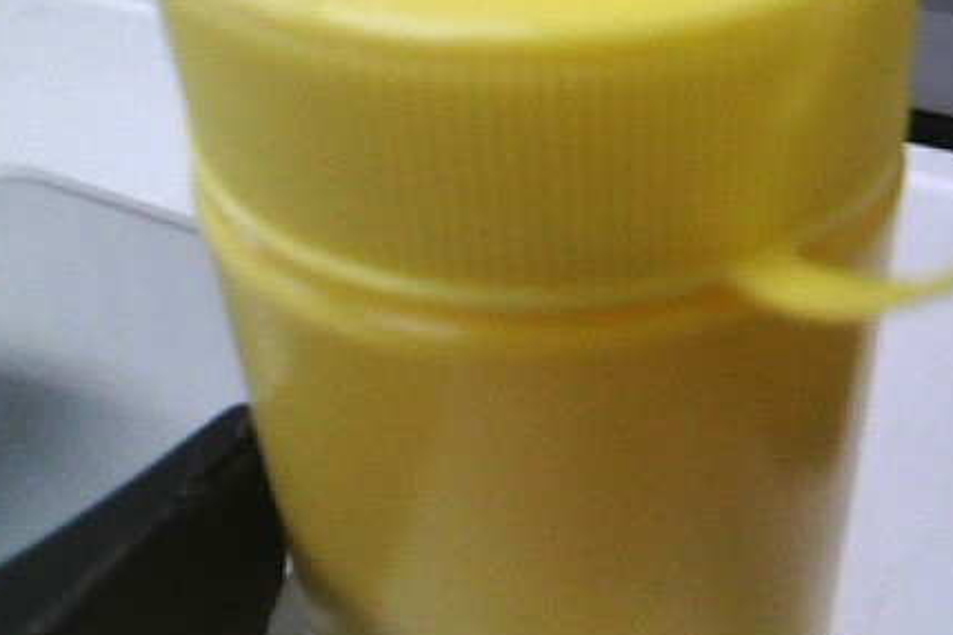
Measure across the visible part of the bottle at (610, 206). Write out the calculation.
Real size ≈ 5.2 cm
Edge pixels: (201, 206), (894, 206)
Size in pixels = 894 - 201 = 693 px
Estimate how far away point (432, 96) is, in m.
0.061
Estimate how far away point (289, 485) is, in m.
0.088
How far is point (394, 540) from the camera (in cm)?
8.3
